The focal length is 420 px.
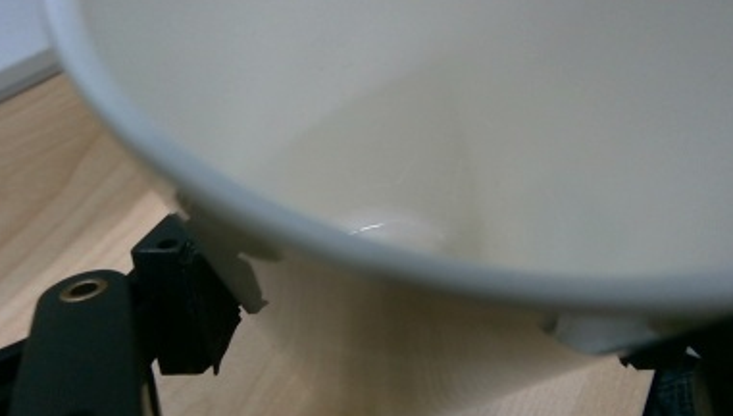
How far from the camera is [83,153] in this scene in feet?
0.63

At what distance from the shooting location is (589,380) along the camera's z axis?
157 mm

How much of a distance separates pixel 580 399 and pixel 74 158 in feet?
0.77

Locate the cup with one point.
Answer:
(470, 118)

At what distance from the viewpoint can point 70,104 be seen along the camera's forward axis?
207mm

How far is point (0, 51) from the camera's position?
201 millimetres

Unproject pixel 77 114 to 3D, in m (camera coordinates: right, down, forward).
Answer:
(-0.139, -0.045, 0.204)

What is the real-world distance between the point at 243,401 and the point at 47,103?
17.5 cm

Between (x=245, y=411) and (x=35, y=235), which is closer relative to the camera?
(x=245, y=411)

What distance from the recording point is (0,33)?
0.681 feet

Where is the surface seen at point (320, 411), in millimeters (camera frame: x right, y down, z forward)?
(-16, 69, 143)

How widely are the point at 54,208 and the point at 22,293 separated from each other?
3.7 centimetres

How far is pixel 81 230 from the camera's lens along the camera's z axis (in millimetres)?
171

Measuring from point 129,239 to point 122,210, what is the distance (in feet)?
0.05

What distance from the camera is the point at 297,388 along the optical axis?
0.15 metres

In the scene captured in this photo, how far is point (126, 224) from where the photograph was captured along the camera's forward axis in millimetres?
175

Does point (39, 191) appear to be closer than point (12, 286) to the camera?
No
